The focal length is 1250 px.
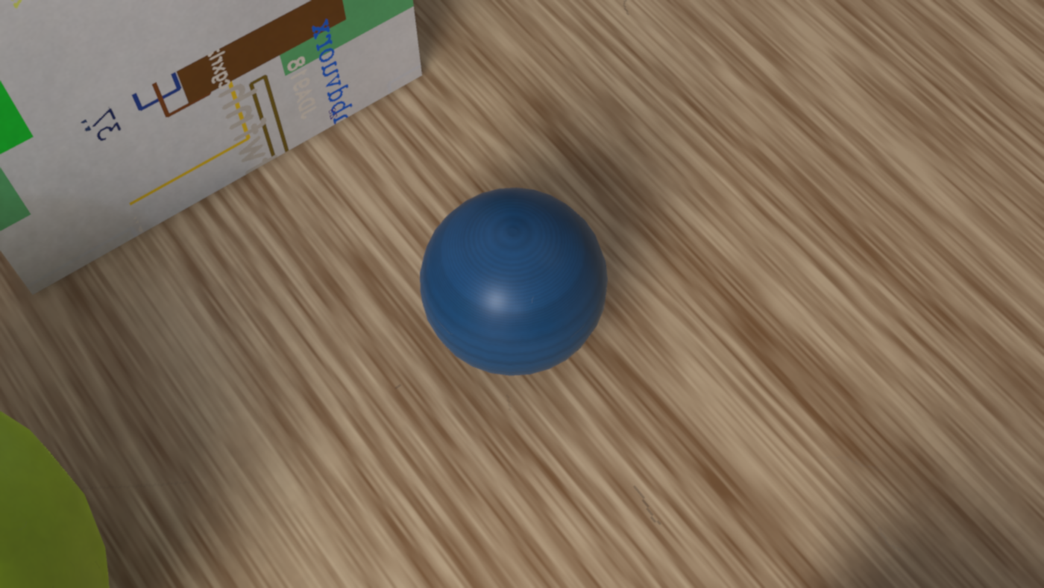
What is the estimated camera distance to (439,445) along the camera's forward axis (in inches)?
8.93

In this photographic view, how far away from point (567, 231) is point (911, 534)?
8.0cm

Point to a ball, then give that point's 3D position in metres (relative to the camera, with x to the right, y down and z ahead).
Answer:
(513, 281), at (-0.001, -0.002, 0.207)

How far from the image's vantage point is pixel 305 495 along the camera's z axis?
0.729 ft

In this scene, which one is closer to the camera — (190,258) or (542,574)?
(542,574)

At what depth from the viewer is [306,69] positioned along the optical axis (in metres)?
0.24

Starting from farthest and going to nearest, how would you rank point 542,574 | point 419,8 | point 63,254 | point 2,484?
point 419,8
point 63,254
point 542,574
point 2,484

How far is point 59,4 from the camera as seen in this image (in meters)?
0.20

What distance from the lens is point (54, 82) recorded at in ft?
0.67

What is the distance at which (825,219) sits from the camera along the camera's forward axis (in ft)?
0.82

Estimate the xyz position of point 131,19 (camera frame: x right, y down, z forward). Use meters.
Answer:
(-0.064, -0.045, 0.206)

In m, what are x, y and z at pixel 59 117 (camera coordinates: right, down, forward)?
(-0.079, -0.030, 0.212)

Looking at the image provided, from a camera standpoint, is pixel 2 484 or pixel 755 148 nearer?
pixel 2 484

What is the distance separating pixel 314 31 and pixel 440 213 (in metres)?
0.04

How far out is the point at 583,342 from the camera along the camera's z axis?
22.0 cm

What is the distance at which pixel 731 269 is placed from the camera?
244 millimetres

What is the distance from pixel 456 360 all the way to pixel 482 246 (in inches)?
1.33

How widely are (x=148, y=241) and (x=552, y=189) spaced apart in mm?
81
